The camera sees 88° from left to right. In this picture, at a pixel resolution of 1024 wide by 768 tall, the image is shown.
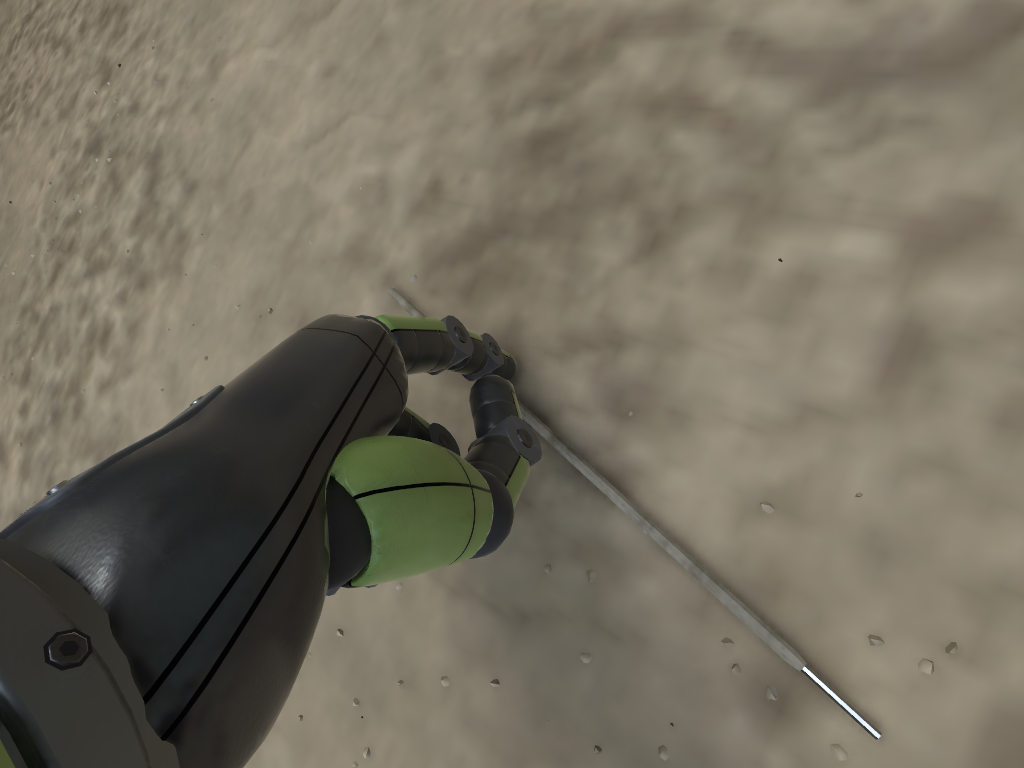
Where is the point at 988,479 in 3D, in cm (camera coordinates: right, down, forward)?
(13.0, 2.6, 14.6)

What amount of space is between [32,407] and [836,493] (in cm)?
57.7

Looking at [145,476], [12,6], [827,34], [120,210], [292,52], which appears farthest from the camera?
[12,6]

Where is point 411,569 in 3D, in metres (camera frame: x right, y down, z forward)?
(-0.020, 0.037, 0.106)

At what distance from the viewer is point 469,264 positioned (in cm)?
25.3

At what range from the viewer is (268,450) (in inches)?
3.36

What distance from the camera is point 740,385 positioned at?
7.16 inches

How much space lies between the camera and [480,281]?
247 millimetres

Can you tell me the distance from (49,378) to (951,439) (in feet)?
1.934

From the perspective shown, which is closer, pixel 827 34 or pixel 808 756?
pixel 808 756

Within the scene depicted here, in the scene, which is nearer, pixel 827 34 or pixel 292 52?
pixel 827 34

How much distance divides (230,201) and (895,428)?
1.313 ft

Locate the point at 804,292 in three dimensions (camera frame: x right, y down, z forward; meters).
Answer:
(0.098, -0.031, 0.179)

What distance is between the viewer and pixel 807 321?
17.6 centimetres

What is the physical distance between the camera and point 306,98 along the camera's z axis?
35.4 cm

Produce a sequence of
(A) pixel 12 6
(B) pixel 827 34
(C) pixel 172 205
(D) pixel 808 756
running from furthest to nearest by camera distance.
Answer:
(A) pixel 12 6, (C) pixel 172 205, (B) pixel 827 34, (D) pixel 808 756

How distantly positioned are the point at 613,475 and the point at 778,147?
13.4 centimetres

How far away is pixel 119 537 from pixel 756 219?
202 millimetres

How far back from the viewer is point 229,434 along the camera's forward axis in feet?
0.281

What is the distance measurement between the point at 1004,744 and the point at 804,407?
0.312 ft

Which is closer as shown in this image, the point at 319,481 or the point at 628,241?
the point at 319,481

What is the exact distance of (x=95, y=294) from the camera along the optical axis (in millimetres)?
439

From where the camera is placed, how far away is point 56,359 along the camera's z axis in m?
0.447
